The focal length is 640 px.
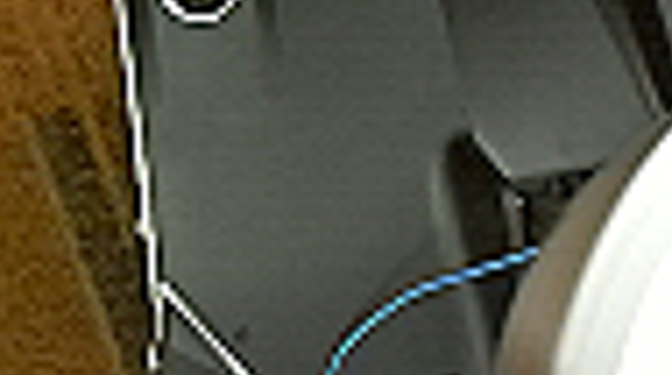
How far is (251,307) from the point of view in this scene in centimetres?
43.0

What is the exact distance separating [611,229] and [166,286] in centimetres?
32.7

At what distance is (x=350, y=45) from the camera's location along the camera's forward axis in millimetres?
458

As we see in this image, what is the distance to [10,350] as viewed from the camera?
0.681 m

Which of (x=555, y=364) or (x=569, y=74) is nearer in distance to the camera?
(x=555, y=364)

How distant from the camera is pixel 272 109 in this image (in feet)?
1.470

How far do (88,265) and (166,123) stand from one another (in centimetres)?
31.4

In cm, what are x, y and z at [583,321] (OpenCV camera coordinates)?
(5.7, 3.1, 14.8)

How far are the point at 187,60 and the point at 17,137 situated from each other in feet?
1.062

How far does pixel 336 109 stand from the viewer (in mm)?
453

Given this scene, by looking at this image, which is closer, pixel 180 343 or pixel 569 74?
pixel 180 343

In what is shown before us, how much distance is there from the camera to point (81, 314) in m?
0.691

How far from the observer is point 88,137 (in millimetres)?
688

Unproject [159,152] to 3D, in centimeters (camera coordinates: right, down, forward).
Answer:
(-11.7, -2.4, 43.6)

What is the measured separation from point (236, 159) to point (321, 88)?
0.077 meters

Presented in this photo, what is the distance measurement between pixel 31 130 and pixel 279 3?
0.359m

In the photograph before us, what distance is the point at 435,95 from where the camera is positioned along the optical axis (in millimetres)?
463

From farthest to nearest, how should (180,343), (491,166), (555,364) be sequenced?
(491,166) → (180,343) → (555,364)

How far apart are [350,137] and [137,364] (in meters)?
0.397

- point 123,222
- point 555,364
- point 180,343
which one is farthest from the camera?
point 123,222

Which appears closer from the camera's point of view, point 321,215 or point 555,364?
point 555,364

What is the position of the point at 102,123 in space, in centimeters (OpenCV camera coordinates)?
(-24.4, -6.8, 68.9)

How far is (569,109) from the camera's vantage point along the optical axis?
1.654 ft
